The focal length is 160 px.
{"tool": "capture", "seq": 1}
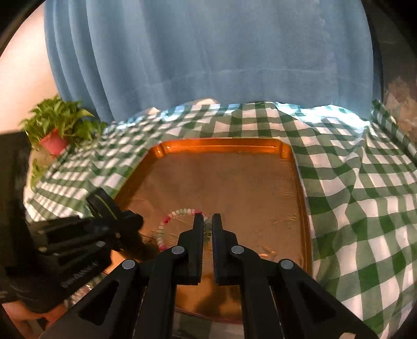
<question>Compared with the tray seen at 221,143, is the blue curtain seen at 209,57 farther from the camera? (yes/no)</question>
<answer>Yes.</answer>
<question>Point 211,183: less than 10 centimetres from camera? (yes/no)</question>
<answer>No.</answer>
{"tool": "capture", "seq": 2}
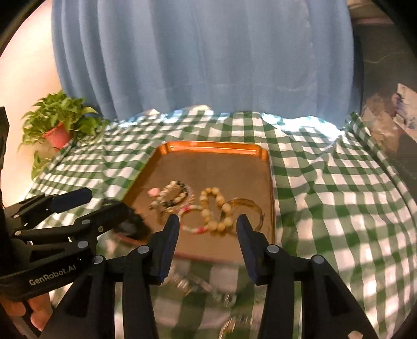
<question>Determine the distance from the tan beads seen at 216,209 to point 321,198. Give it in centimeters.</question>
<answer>17.8 centimetres.</answer>
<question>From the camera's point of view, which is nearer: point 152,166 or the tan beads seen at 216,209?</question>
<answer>The tan beads seen at 216,209.</answer>
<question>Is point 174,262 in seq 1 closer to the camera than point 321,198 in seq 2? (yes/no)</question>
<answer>Yes.</answer>
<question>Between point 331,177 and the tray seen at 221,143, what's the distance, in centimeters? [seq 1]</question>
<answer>18.7 centimetres.</answer>
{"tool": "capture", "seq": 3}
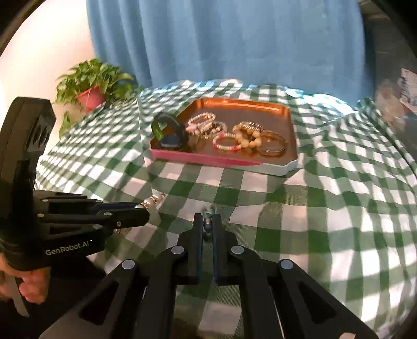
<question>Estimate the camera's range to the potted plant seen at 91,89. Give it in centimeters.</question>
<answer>48.7 centimetres.</answer>
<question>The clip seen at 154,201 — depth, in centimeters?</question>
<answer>17.2 centimetres.</answer>
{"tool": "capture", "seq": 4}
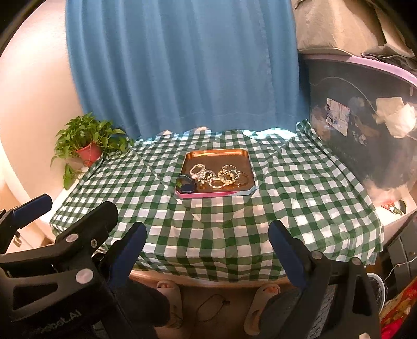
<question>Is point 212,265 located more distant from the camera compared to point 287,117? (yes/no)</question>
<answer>No.</answer>
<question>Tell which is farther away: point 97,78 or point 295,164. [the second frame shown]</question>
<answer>Point 97,78.</answer>
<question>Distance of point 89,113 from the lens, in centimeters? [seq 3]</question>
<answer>53.7 centimetres.</answer>
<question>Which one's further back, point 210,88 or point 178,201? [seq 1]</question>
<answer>Point 210,88.</answer>
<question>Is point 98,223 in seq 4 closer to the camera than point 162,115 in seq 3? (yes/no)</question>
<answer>Yes.</answer>
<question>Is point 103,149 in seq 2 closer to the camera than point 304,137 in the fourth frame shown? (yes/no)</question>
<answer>Yes.</answer>
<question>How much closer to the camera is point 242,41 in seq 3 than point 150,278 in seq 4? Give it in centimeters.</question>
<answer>29.7 centimetres.</answer>
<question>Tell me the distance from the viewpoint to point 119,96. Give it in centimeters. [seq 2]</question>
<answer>49.8 centimetres.</answer>
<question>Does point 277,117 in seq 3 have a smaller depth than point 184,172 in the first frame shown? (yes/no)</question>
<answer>No.</answer>
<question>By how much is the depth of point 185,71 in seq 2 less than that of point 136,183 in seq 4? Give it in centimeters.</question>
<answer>12.8 centimetres.</answer>
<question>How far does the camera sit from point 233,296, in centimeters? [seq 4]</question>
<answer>61.9 centimetres.</answer>
